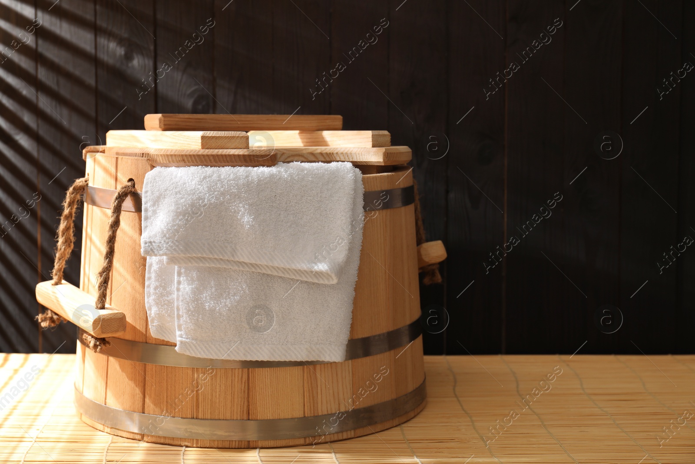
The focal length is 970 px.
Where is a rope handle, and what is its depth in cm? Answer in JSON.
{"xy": [69, 243], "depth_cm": 109.3}
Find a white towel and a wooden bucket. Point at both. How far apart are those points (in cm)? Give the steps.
White towel: pixel (258, 295), depth ≈ 97.5 cm
Wooden bucket: pixel (253, 389), depth ≈ 99.6 cm
Gap in the image plane ≈ 9.8 cm
Depth gap = 99.6 - 97.5 = 2.1 cm
Straight-line distance = √(gap in the image plane² + depth gap²) = √(9.8² + 2.1²) = 10.0 cm
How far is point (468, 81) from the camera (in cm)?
129.4
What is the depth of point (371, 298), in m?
1.030
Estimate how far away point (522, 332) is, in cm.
133.7
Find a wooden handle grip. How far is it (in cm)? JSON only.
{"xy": [81, 309], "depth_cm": 98.6}
